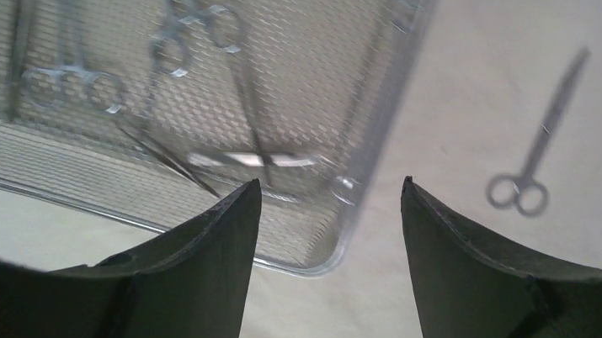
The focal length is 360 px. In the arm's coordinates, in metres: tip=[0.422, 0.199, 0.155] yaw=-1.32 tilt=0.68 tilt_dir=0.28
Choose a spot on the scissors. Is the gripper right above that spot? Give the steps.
Scissors: at (523, 182)
Where the gripper would land: (334, 131)
Offset right in the picture ≈ 0.155 m
Offset up in the picture ≈ -0.043 m
Picture right, in the arm's axes = (cos(yaw), sin(yaw)) = (cos(-1.32), sin(-1.32)) = (0.248, -0.969)
Picture up, in the arm's axes = (-sin(yaw), cos(yaw)) = (0.969, 0.248)
Move = offset right × picture right + offset up × picture up = 0.155 × (0.248, -0.969) + (-0.043) × (0.969, 0.248) = (-0.003, -0.161) m
Goal = tip + move = (0.422, 0.199) + (-0.003, -0.161) = (0.419, 0.038) m
Distance to move = √((-0.003)² + (-0.161)²) = 0.161 m
Lined up (within 0.02 m)? 0.161 ≥ 0.02, so no
